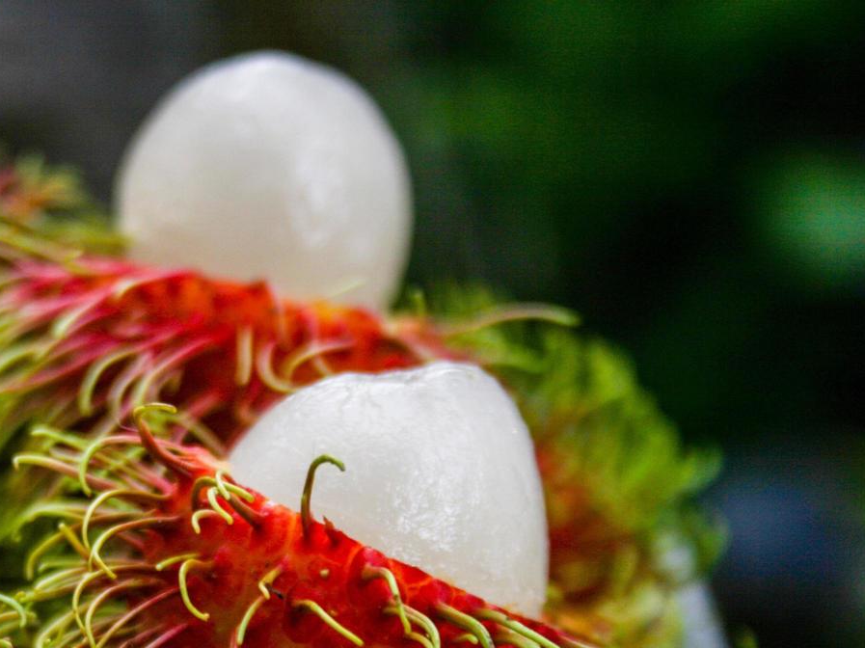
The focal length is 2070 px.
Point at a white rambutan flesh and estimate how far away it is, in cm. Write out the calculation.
Location: (414, 474)
Edges: (269, 410), (545, 531)
Size in the image = sqrt((545 - 269)^2 + (531 - 410)^2) = 301 px
Real size: about 3.0 cm
Depth = focal length * real size / size in the image = 2070 * 3.0 / 301 = 20.6 cm
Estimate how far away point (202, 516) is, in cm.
20.0
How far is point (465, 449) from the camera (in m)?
0.21
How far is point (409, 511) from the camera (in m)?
0.20
